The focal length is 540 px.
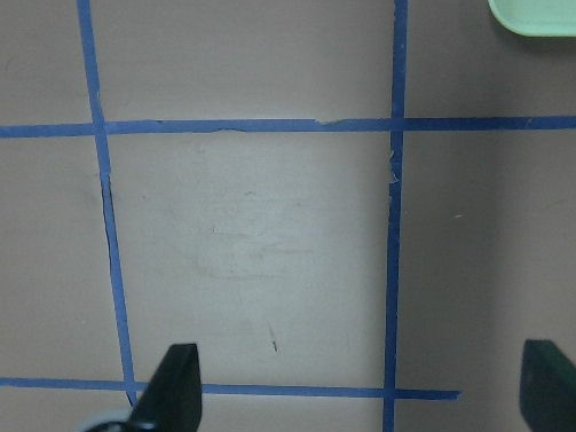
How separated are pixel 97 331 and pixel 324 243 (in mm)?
222

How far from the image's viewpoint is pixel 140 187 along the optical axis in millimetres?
451

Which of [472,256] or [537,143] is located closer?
[537,143]

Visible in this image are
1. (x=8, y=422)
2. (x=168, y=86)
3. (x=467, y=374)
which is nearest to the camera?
(x=168, y=86)

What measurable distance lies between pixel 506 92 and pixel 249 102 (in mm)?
196

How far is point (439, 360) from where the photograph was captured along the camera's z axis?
45.6 cm

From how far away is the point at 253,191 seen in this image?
17.29 inches

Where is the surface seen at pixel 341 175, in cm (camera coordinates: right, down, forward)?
(4.3, -3.2, 42.7)

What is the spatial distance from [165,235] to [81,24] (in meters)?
0.176

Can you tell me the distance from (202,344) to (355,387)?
0.142m

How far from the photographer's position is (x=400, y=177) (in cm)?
42.1

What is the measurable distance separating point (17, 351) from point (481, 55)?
0.476 m

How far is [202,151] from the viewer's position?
43.7cm

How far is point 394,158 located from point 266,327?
0.182 meters

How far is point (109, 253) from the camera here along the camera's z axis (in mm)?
469

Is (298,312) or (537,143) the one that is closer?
(537,143)

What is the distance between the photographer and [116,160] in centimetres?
44.8

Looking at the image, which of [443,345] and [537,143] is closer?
[537,143]

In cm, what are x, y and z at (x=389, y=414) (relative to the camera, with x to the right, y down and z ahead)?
(9.2, 17.8, 47.4)

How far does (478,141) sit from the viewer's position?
0.407m

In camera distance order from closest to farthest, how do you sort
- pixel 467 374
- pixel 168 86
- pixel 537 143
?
pixel 537 143 < pixel 168 86 < pixel 467 374

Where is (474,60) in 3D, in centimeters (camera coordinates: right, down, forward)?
(13.9, -11.6, 39.3)

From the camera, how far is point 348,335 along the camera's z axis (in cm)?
46.0
